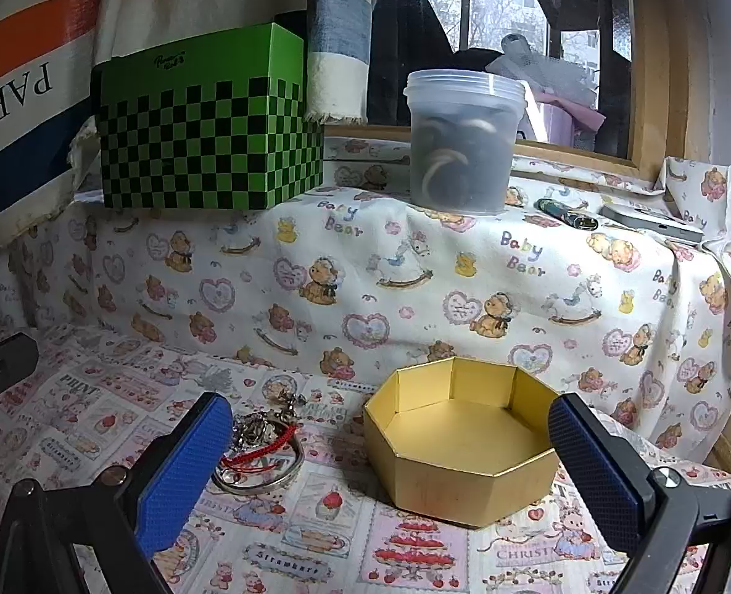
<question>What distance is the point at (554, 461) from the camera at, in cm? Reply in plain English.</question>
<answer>Approximately 17.4cm.</answer>
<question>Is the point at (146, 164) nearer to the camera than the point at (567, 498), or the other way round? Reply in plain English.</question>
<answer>It's the point at (567, 498).</answer>
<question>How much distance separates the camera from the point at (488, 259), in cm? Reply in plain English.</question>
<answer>Somewhere near 25.2cm.</answer>
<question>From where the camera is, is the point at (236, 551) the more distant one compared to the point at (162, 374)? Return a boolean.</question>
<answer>false</answer>
